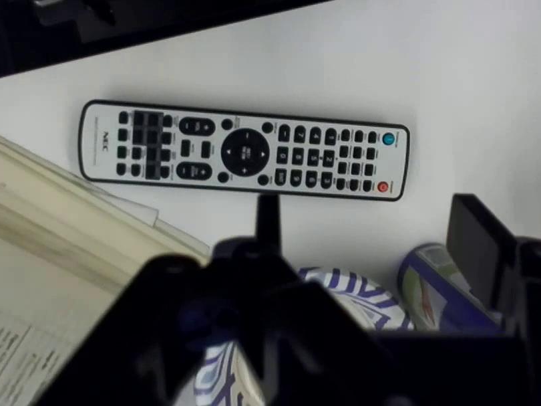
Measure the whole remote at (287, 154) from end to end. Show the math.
Physical size ≈ 20.8 cm
Edges: (79, 139), (407, 163)
Size in the image = √((407 − 79)² + (163 − 139)²) = 329 px
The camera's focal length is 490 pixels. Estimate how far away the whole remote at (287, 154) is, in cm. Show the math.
Distance from the camera = focal length × physical size / size in the image = 490 × 20.8 / 329 = 31.0 cm
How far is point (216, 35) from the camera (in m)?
0.315
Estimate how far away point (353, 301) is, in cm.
31.8
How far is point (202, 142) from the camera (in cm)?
30.4
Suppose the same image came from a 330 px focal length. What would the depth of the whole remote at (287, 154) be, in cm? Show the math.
Distance from the camera = focal length × physical size / size in the image = 330 × 20.8 / 329 = 20.9 cm
